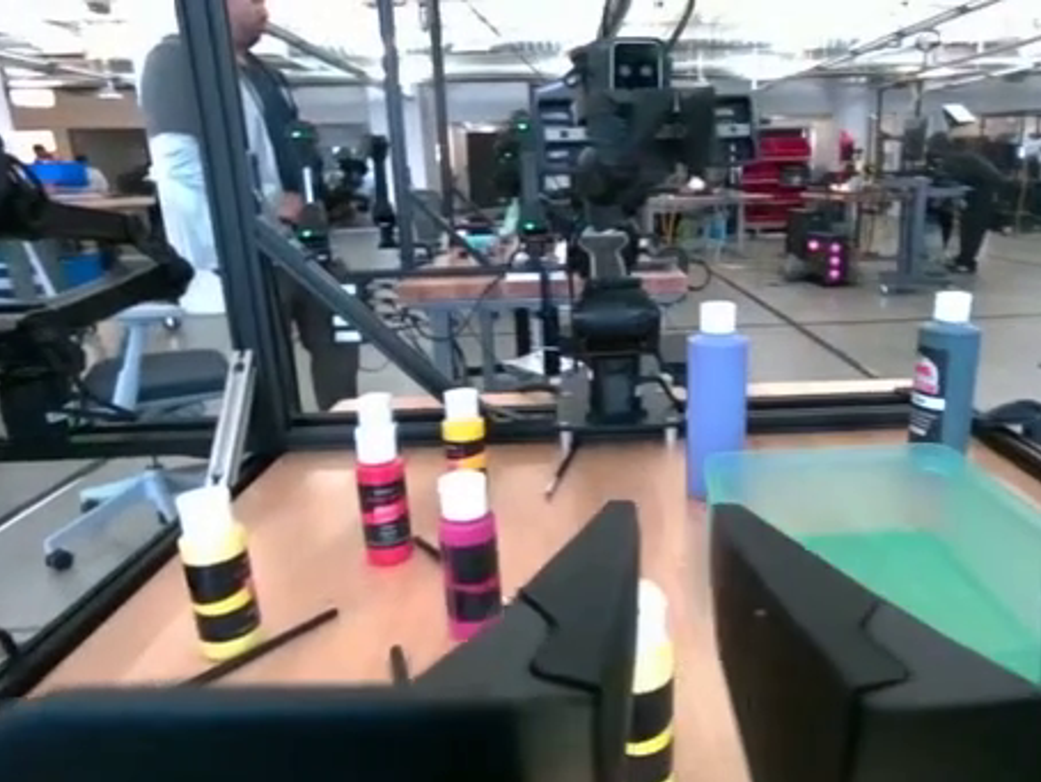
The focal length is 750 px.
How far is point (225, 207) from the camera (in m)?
0.697
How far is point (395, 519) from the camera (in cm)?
53.1
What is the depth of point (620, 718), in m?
0.073
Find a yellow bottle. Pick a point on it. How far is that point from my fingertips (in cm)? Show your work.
Where the fingertips would meet: at (684, 535), depth ~ 10.9 cm
Yellow bottle: at (214, 537), depth ~ 41.5 cm
Ahead = object depth - fingertip depth = 41.5 - 10.9 = 30.6 cm
Right of the fingertips ~ -23.3 cm
Down from the fingertips ~ 5.4 cm
Straight-line distance = sqrt(ahead**2 + right**2 + down**2) = sqrt(30.6**2 + (-23.3)**2 + 5.4**2) = 38.8 cm
